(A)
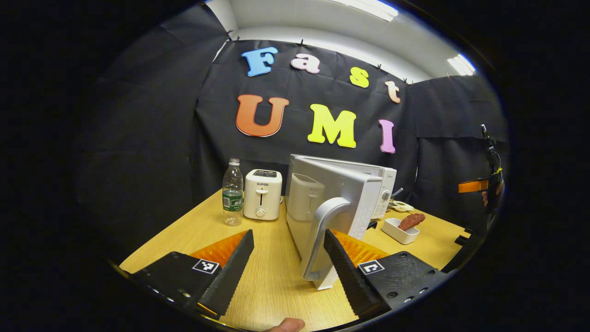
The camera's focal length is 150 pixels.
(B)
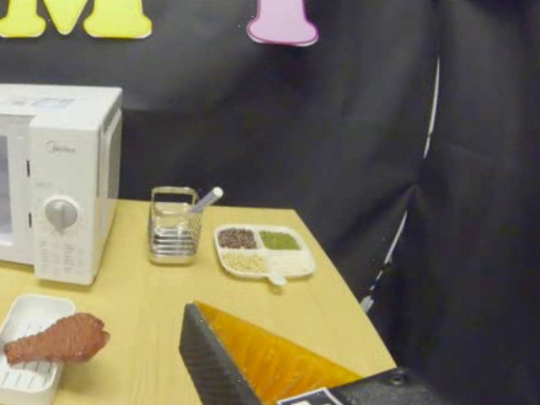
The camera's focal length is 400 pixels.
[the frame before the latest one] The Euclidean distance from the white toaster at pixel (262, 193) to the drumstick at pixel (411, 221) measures 50.7 centimetres.
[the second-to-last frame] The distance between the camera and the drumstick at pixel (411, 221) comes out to 34.0 centimetres.
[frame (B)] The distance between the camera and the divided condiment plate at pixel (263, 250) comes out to 65.5 centimetres.
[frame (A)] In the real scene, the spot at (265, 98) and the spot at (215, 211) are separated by 74.6 centimetres, point to point.
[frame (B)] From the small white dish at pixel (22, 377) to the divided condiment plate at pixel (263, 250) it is 43.2 centimetres.
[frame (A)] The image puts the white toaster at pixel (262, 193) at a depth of 42.4 centimetres.
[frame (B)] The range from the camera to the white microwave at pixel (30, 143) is 36.2 centimetres.
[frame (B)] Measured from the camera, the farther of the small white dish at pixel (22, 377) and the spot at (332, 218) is the spot at (332, 218).
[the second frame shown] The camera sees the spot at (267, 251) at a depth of 65.5 centimetres.
